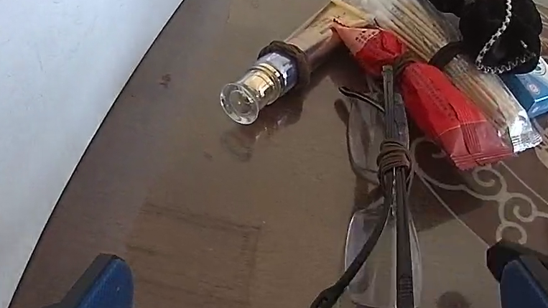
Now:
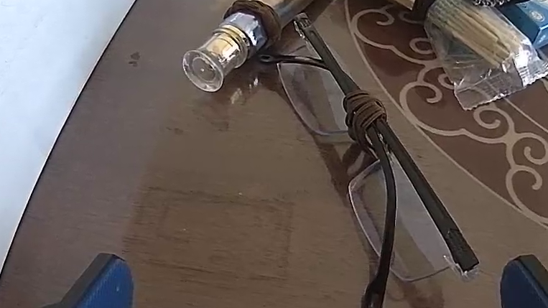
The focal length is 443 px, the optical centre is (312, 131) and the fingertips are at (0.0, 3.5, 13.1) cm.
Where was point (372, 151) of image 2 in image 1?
[383, 196]
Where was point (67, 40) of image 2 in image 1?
[108, 54]
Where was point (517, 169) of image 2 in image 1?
[506, 225]
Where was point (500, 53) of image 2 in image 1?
[498, 120]
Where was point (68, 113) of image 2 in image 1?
[99, 124]
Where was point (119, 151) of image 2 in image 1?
[148, 167]
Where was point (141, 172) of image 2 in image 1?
[159, 189]
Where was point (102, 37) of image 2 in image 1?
[136, 54]
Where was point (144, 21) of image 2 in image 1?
[172, 43]
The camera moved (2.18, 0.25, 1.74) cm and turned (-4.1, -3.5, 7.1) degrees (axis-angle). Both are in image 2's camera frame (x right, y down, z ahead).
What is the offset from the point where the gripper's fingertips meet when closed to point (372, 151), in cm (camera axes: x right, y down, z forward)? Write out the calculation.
Match in image 1: (383, 196)
Lens distortion: small
With the camera's turn undone = (383, 196) rotated by (4.1, 3.5, -7.1) degrees = (416, 154)
Disparity in x = 416 − 372 = 44 px
Pixels from centre = 416 − 312 = 104 px
Depth = (focal length × move right − pixels from centre × move ahead) ÷ disparity = (443 × 2.18 − 104 × 1.74) ÷ 44 = (965.74 − 180.96) ÷ 44 = 784.78 ÷ 44 = 17.8 cm
Right of the camera = (x − centre x) × depth ÷ focal length = (372 − 312) × 17.8 ÷ 443 = 2.4 cm
Down from the camera = (y − centre y) × depth ÷ focal length = (151 − 131) × 17.8 ÷ 443 = 0.8 cm
Offset = (right, down, depth) − fingertips = (2.4, 0.8, 17.8) − (0.0, 3.5, 13.1) = (2.4, -2.7, 4.7) cm
Would the fingertips close on that exact spot? no
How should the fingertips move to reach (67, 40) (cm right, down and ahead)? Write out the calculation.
Match in image 1: (108, 54)
Lens distortion: too large to triangulate
Depth by eye ≈ 17.3 cm
Right of the camera ≈ -10.9 cm
Down from the camera ≈ -4.0 cm
Offset = (right, down, depth) − fingertips = (-10.9, -4.0, 17.3) − (0.0, 3.5, 13.1) = (-10.9, -7.5, 4.2) cm
Would the fingertips close on that exact spot? no
